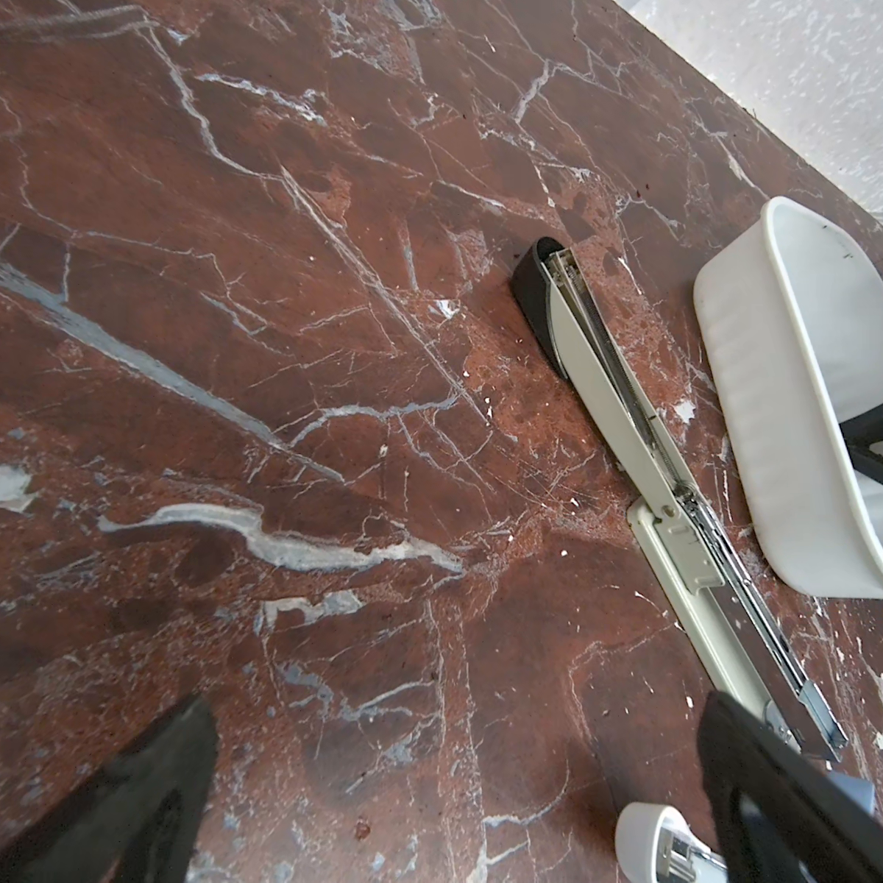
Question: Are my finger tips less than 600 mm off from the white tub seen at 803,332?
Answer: Yes.

